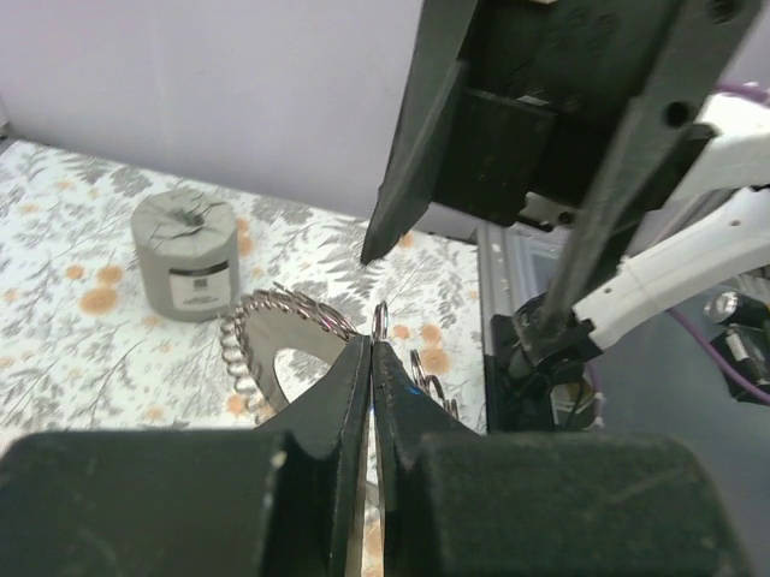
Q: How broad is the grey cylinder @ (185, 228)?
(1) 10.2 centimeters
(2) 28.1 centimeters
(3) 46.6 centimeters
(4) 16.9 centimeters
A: 1
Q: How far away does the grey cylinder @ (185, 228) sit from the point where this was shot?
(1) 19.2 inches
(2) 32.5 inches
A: 1
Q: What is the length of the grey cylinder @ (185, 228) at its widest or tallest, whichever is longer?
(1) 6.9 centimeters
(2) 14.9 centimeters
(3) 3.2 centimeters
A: 2
